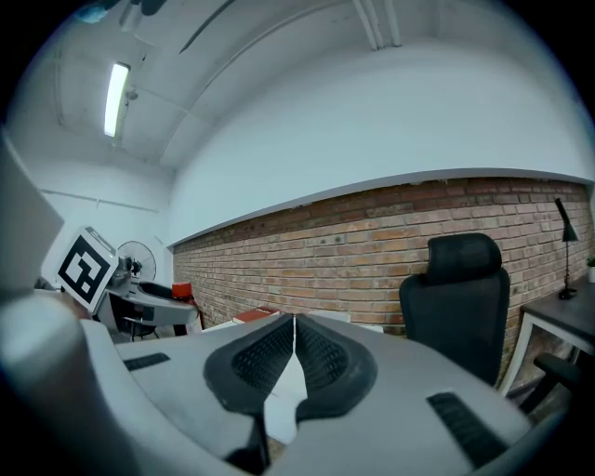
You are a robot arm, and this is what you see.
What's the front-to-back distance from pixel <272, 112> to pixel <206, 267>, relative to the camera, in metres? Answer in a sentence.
The extra depth of pixel <206, 267> over pixel <272, 112> is 0.509 metres.

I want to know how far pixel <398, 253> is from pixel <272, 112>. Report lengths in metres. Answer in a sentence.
Pixel <398, 253> and pixel <272, 112> sit about 1.241 metres from each other.

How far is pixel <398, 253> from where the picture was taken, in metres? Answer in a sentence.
In this image, the depth of pixel <398, 253> is roughly 0.565 metres.

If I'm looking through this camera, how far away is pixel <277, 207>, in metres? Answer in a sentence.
Seen from the camera, pixel <277, 207> lies at a depth of 0.807 metres.

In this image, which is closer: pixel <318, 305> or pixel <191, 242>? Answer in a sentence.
Out of pixel <318, 305> and pixel <191, 242>, closest to the camera is pixel <318, 305>.

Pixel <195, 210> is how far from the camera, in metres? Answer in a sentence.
The camera is separated from pixel <195, 210> by 1.282 metres.

